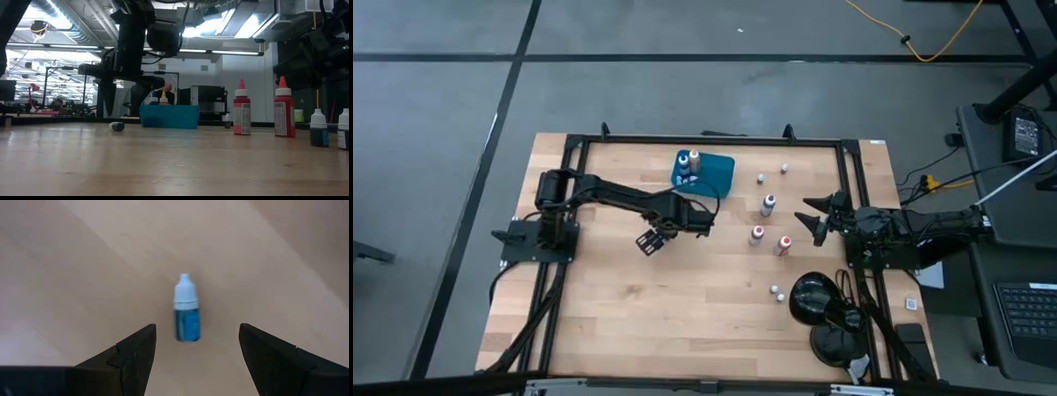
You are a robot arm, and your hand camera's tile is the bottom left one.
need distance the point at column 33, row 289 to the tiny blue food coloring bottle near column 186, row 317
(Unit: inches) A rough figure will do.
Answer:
5 inches
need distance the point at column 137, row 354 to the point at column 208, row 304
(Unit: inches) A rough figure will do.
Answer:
3 inches
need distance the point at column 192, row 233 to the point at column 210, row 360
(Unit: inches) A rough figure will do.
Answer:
4 inches
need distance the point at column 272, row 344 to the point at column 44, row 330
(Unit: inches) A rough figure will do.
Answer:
7 inches
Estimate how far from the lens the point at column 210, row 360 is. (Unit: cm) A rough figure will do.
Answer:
15 centimeters
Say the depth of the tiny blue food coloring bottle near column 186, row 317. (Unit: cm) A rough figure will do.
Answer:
13 centimeters
